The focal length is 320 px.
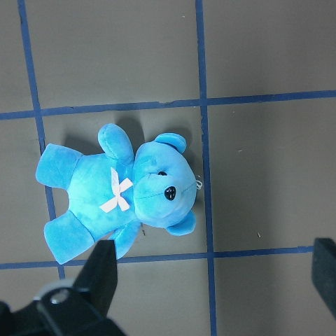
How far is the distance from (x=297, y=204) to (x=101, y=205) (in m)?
0.283

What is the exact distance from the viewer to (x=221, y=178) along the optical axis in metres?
0.474

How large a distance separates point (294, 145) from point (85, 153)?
0.997 ft

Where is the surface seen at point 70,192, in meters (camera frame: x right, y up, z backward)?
(-0.128, -0.032, -0.435)

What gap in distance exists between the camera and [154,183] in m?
0.408

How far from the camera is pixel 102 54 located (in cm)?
46.0

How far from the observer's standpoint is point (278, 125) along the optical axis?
45.9cm

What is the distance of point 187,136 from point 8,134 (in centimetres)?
25.9

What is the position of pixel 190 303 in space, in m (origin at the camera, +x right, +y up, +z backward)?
(0.036, -0.212, -0.504)

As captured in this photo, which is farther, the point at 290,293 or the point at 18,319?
the point at 290,293

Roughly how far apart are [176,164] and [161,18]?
0.204 metres

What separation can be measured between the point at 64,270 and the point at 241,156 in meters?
0.323

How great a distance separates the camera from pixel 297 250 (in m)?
0.482

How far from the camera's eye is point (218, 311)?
0.503 meters

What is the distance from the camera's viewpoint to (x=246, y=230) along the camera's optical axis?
0.483m

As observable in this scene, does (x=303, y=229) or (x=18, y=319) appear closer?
(x=18, y=319)

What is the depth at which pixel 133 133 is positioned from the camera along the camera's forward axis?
1.546 feet

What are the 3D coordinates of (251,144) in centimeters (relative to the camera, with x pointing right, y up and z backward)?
(12.2, 3.4, -46.5)

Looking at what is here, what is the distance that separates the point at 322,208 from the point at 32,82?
461mm

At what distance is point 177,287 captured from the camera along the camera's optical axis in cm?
50.1

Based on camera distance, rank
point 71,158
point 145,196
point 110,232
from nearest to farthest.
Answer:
point 145,196, point 71,158, point 110,232

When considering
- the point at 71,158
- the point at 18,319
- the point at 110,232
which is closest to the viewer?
the point at 18,319
